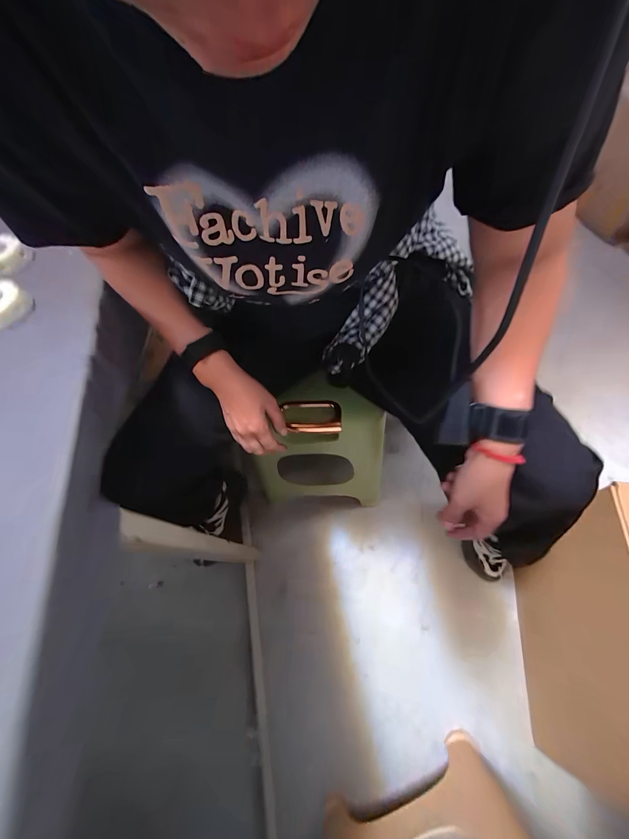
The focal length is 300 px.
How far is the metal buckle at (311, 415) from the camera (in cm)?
53.1
